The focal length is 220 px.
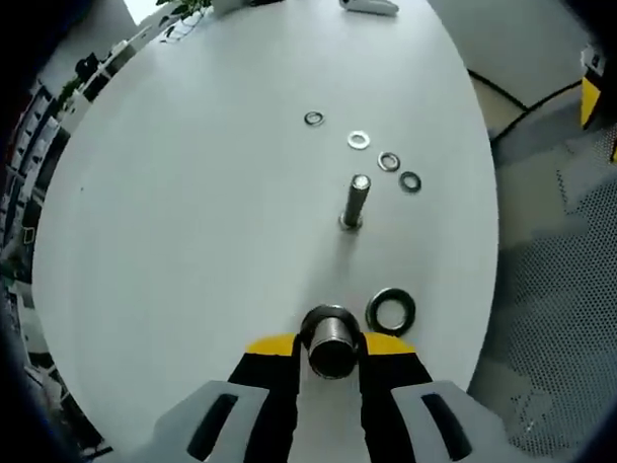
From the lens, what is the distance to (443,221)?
147 millimetres

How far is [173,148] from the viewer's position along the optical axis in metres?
0.194

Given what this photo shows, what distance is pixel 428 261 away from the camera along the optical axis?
141mm

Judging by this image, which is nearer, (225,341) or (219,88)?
(225,341)

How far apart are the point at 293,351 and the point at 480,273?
0.518 ft

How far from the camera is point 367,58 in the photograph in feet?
0.695

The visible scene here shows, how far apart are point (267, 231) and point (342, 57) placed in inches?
9.90

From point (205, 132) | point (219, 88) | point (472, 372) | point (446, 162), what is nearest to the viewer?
point (472, 372)

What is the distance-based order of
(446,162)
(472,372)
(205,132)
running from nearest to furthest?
(472,372), (446,162), (205,132)

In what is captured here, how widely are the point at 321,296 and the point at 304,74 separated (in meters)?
0.242

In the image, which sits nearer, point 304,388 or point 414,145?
point 304,388

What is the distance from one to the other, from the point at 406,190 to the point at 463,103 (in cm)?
17.6

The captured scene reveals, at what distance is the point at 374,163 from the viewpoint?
16.5 centimetres

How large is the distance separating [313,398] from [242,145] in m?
0.221

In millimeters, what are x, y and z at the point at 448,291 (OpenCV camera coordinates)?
(106, 45, 133)

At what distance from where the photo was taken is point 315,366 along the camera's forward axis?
73mm

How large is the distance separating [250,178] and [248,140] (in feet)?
0.144

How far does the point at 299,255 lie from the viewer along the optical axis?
0.151 meters

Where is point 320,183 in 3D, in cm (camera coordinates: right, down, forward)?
(0.9, -3.7, 16.4)

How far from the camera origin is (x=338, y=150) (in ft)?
0.562

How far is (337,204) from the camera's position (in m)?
0.159

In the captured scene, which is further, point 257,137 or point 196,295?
point 257,137

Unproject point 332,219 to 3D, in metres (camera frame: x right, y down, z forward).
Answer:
(0.018, -0.009, 0.156)
